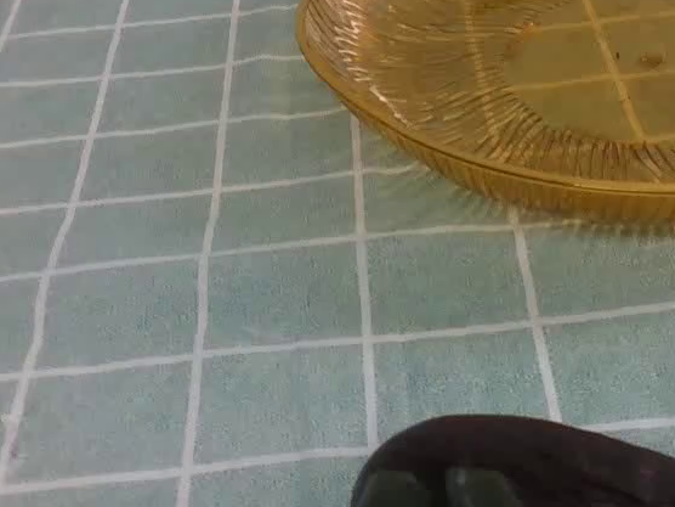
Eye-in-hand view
which of pixel (499, 153) and pixel (625, 336) does the camera see from farther away It would be pixel (499, 153).
pixel (35, 489) further than 18 in from cam No.
Tell me the distance between pixel (255, 448) and pixel (625, 336). I need it in inches. The distance is about 4.1 in.
From where the camera stands, is pixel (262, 55) or pixel (119, 354) closer? I'd say pixel (119, 354).
Work out how far pixel (645, 243) is from the camera's viewpoint. I need it in inches. The camera is 12.6 in from pixel (645, 243).
Give the 3D distance separating pixel (35, 489) and pixel (262, 55). I need it in inches. It's about 8.2 in.
Estimate the distance from the camera to pixel (255, 448). I need it in inches. Maybe 11.1 in.
